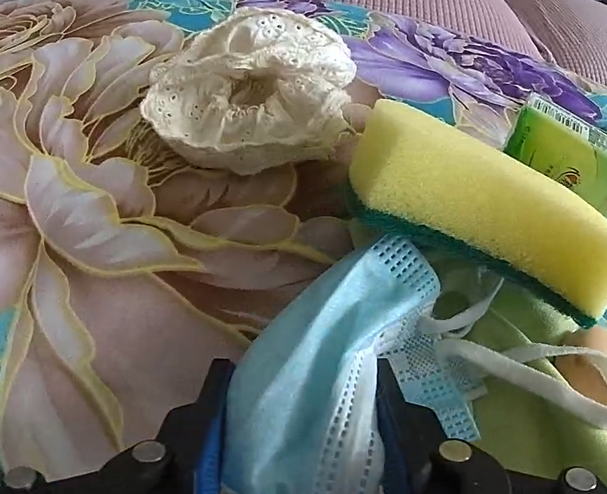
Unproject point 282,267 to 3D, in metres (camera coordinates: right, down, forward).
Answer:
(-0.007, 0.007, 0.152)

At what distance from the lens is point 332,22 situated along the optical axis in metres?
0.276

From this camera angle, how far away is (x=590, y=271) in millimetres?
109

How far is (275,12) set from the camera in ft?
0.569

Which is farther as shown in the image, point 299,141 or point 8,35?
point 8,35

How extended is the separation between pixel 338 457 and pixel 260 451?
0.058 ft

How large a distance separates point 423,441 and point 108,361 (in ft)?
0.331

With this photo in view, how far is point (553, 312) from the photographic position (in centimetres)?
13.4

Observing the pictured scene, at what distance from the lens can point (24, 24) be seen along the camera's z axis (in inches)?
10.00

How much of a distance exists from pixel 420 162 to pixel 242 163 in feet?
0.253

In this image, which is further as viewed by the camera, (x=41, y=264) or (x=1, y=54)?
(x=1, y=54)

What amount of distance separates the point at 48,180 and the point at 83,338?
78mm

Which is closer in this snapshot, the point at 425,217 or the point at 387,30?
the point at 425,217

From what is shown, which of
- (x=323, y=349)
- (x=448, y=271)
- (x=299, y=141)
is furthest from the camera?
(x=299, y=141)

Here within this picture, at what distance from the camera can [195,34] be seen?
9.74 inches

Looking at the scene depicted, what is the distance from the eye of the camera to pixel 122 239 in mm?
151

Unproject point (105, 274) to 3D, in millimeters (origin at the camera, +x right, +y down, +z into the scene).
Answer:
(-71, 9, 144)

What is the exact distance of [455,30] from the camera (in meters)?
0.312

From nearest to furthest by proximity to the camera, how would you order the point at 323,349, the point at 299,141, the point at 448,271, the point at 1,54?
the point at 323,349, the point at 448,271, the point at 299,141, the point at 1,54

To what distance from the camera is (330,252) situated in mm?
156

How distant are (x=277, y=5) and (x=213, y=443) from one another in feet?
1.001

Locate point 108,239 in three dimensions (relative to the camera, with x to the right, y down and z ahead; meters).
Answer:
(-0.073, -0.003, 0.151)

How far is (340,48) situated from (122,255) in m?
0.129
